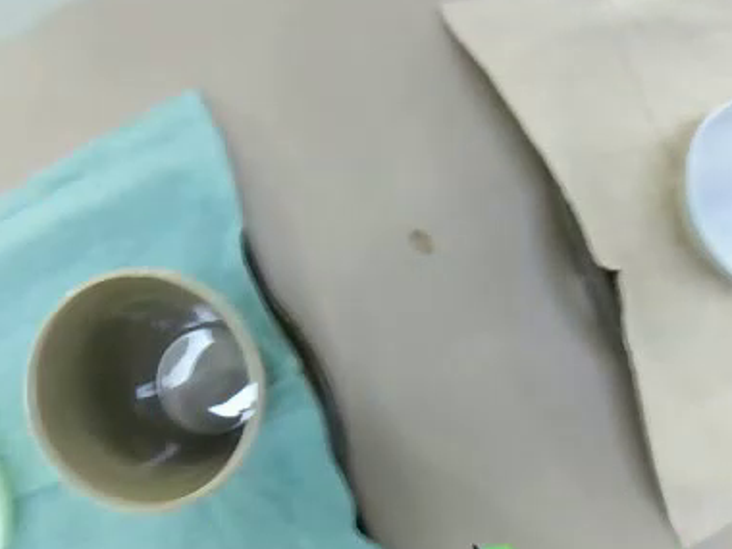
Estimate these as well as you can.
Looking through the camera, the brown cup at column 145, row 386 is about 39 cm away.
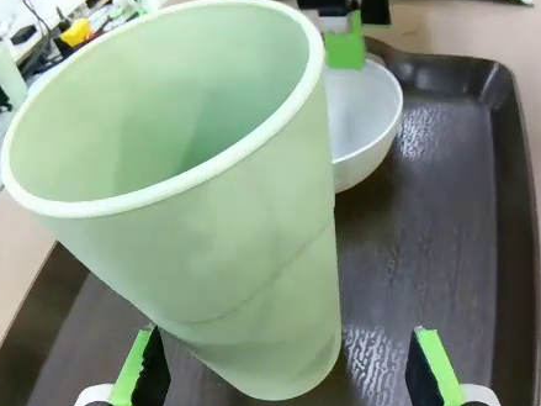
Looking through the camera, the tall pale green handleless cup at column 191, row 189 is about 7 cm away.
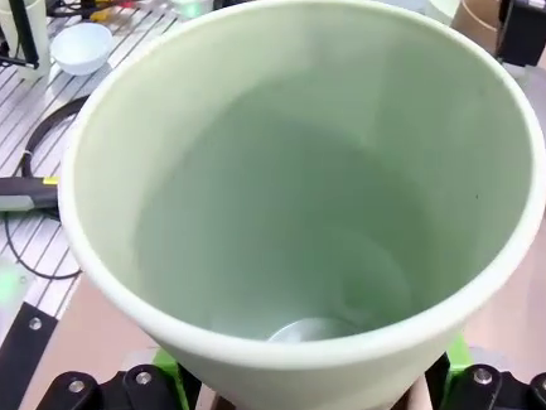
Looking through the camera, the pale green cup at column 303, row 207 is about 16 cm away.
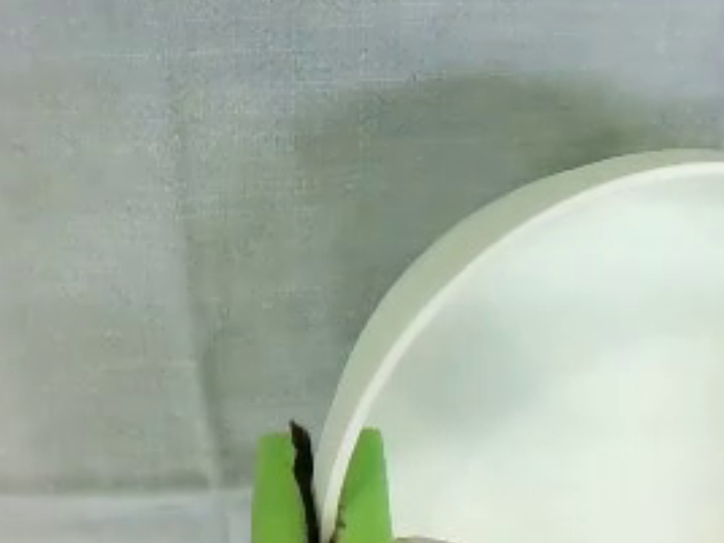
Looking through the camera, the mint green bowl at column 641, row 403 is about 17 cm away.
